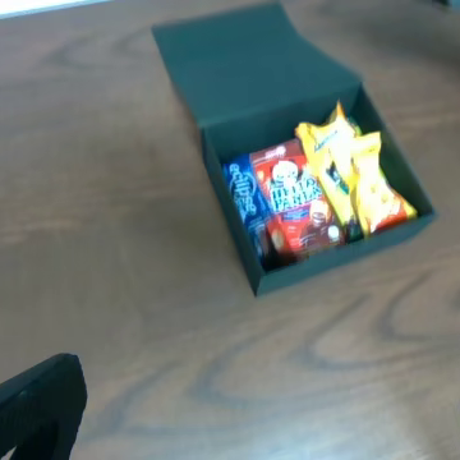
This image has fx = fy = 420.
Operator: Which way is the yellow packet at pixel [383, 210], left or right of the gripper jaws?
Robot: Right for the yellow packet at pixel [383, 210].
Operator: Which way is the blue Cadbury Dairy Milk bar at pixel [238, 173], left or right of the gripper jaws?
Robot: Left for the blue Cadbury Dairy Milk bar at pixel [238, 173].
Operator: Guess how far the blue Cadbury Dairy Milk bar at pixel [238, 173] is from the lens. [cm]
Robot: The camera is 45.5 centimeters from the blue Cadbury Dairy Milk bar at pixel [238, 173].
Operator: What's the depth to the yellow packet at pixel [383, 210]? [cm]
Robot: 44.6 centimeters or so.
